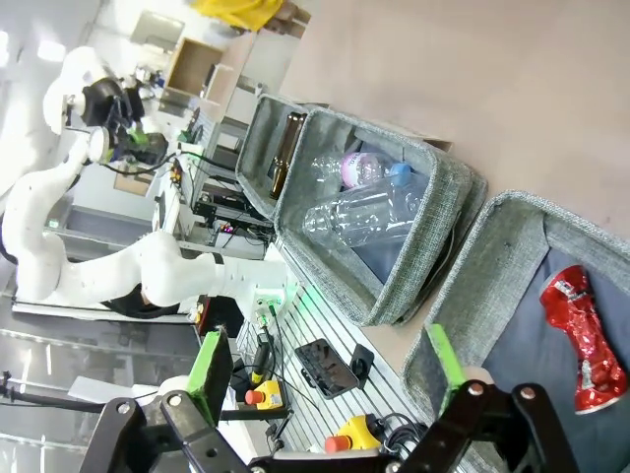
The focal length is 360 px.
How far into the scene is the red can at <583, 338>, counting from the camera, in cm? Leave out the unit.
22.4
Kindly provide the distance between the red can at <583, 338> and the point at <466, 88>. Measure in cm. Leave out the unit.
34.4
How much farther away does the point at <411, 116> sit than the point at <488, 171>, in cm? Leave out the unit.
12.1
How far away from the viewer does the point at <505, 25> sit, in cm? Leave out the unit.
36.6
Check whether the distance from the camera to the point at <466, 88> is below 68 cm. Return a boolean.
true
